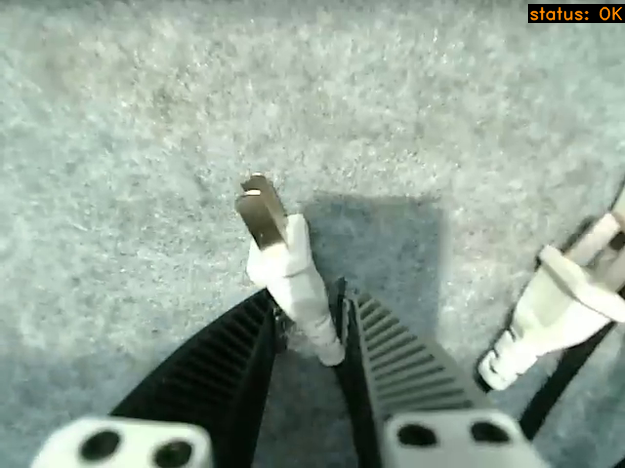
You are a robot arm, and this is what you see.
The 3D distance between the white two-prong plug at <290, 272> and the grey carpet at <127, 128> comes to 0.048 meters.
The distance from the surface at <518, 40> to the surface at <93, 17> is 0.087 meters.
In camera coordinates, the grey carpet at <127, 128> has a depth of 0.097 meters.
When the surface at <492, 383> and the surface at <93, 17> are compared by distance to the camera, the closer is the surface at <93, 17>.
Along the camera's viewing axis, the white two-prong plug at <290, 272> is 0.099 meters out.
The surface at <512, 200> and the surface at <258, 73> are 0.064 meters apart.
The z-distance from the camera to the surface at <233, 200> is 0.103 meters.
